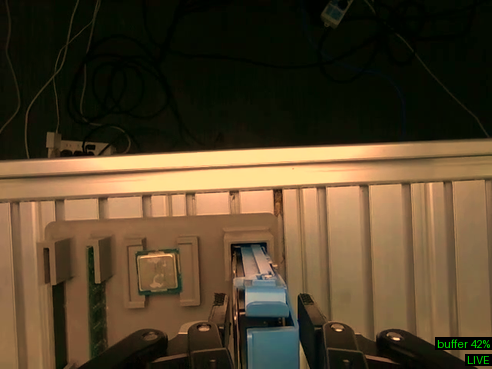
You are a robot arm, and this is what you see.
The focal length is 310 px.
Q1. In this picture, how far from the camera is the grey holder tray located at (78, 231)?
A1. Approx. 26.7 cm

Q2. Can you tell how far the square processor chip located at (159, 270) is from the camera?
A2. Approx. 25.7 cm

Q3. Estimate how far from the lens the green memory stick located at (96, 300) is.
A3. Approx. 25.2 cm

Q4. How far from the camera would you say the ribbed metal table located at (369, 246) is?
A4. Approx. 28.2 cm

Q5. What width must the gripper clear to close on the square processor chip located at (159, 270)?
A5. Approx. 3.6 cm

